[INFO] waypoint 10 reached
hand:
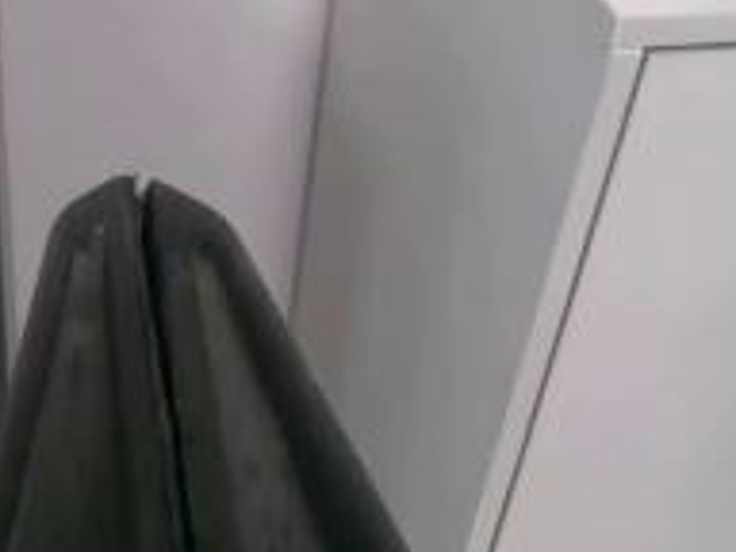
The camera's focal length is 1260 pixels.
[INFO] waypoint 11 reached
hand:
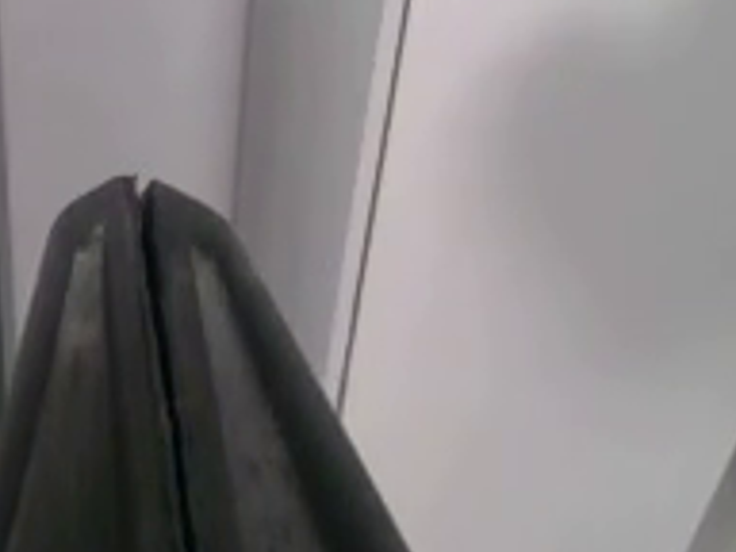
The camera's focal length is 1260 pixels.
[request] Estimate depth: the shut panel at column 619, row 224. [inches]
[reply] Approx. 26.8 inches
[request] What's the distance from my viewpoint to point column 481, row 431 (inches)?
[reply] Approx. 30.1 inches
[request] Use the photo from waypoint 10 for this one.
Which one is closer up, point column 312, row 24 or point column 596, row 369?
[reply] Point column 596, row 369
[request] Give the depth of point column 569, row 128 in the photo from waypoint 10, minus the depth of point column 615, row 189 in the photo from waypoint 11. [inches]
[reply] -10.1 inches
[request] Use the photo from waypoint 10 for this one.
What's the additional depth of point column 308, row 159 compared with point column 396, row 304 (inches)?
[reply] Approx. 5.3 inches
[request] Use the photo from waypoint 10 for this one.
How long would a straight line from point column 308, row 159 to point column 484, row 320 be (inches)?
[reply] Approx. 9.9 inches
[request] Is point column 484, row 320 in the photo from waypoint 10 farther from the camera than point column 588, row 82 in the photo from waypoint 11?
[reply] No
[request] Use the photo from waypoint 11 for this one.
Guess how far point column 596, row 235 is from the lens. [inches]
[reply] Approx. 26.8 inches
